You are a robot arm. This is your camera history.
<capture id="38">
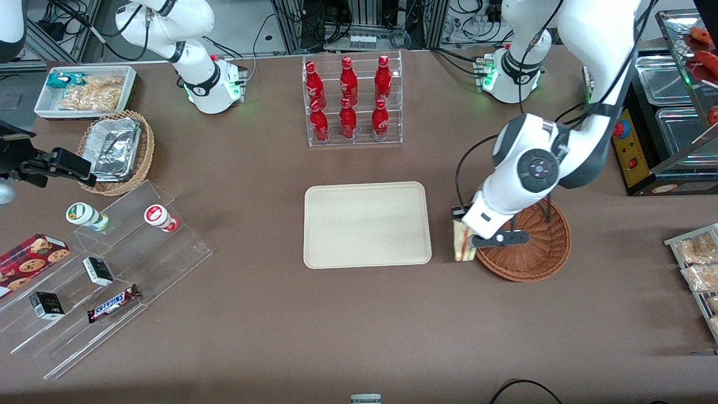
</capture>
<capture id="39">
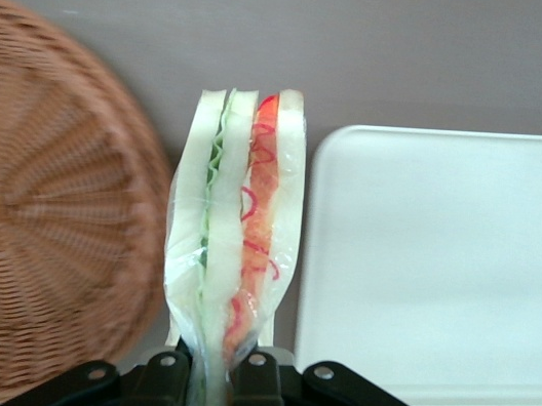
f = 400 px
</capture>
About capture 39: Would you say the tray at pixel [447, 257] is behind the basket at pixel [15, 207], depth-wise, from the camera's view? Yes.
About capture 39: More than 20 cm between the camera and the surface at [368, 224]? Yes.
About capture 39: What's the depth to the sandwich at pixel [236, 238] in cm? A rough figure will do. 13 cm.
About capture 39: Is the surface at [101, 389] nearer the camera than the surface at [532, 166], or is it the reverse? The surface at [101, 389].
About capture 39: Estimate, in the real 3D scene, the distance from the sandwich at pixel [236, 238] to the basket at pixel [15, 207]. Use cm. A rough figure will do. 25 cm.
